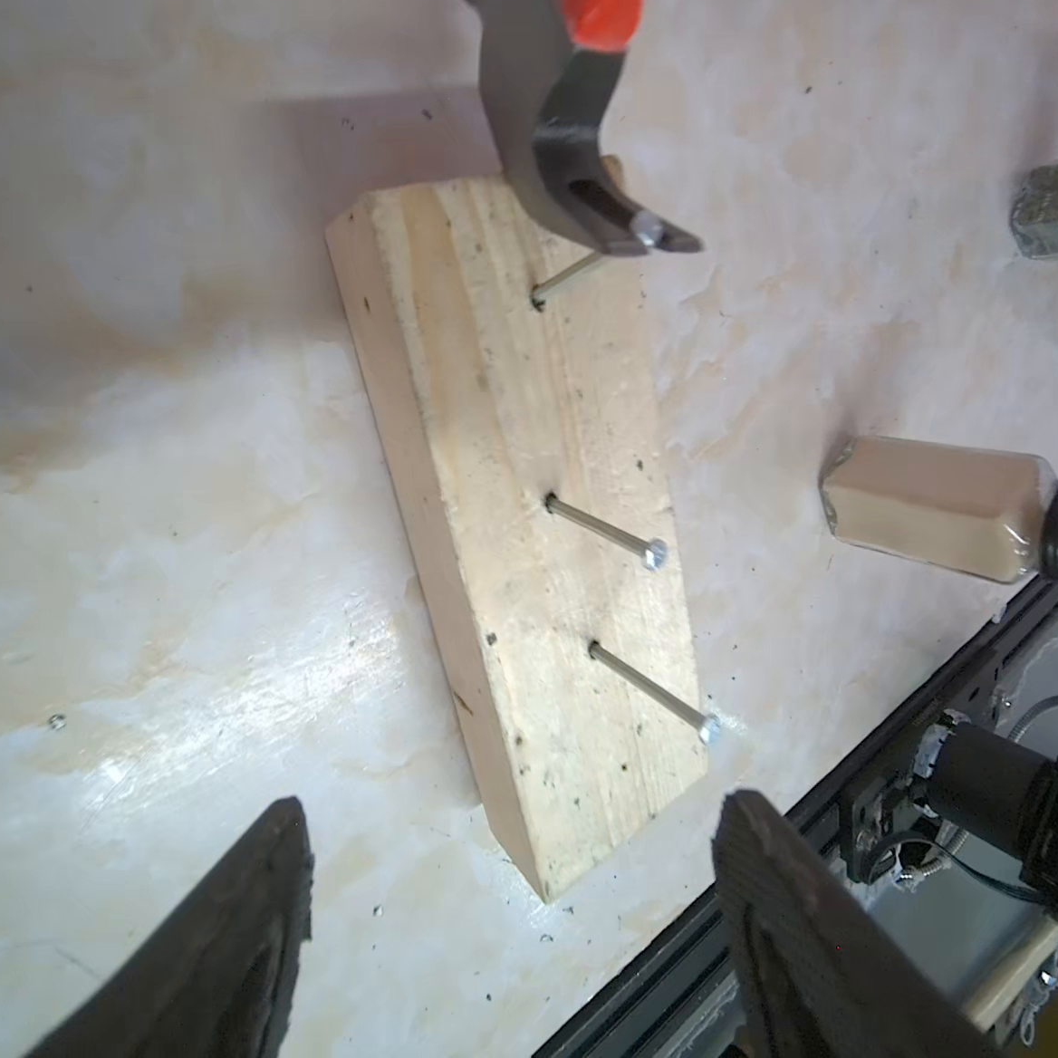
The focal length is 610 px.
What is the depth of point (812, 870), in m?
0.08
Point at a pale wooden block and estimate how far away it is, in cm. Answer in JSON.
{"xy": [511, 395], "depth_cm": 16.6}
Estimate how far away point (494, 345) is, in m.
0.16
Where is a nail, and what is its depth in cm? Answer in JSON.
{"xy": [649, 550], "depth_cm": 17.7}
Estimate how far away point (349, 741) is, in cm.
19.9
